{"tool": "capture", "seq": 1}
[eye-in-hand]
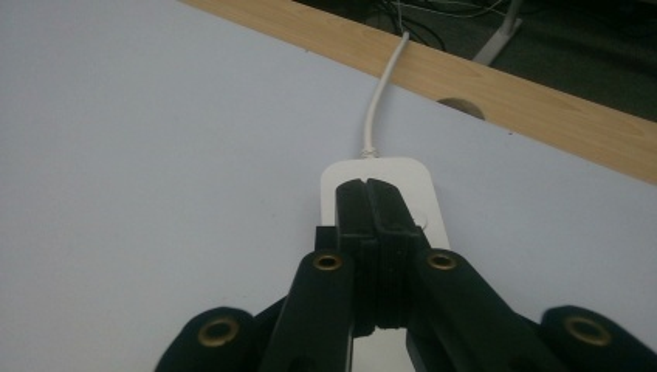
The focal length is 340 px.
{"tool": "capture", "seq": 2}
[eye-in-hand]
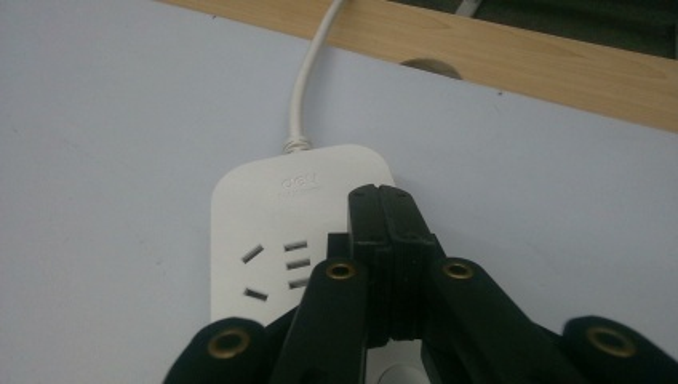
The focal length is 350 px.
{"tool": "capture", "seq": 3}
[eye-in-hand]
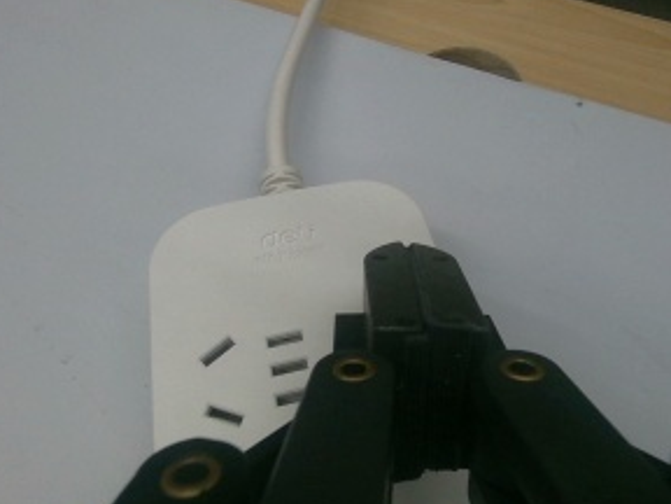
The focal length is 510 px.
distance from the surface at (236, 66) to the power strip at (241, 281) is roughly 0.116 metres
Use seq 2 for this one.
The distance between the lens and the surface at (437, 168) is 0.165 metres.
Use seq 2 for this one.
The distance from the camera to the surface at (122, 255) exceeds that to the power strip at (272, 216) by 0.029 metres.
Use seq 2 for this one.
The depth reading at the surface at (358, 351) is 0.052 metres.
